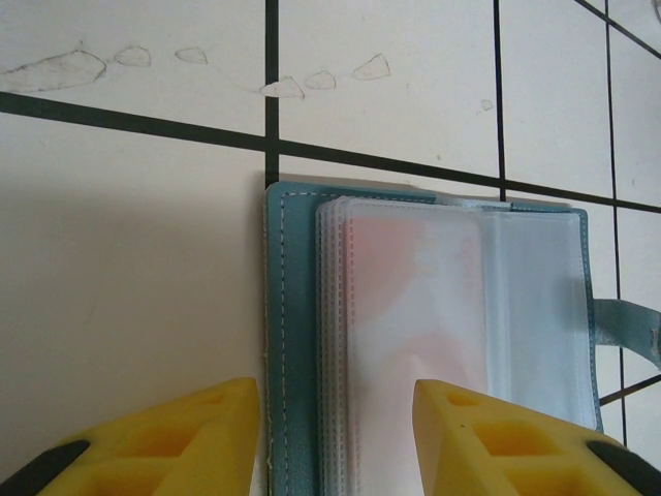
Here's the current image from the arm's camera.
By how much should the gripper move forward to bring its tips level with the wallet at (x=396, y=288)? approx. 25 millimetres
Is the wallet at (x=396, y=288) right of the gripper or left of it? right
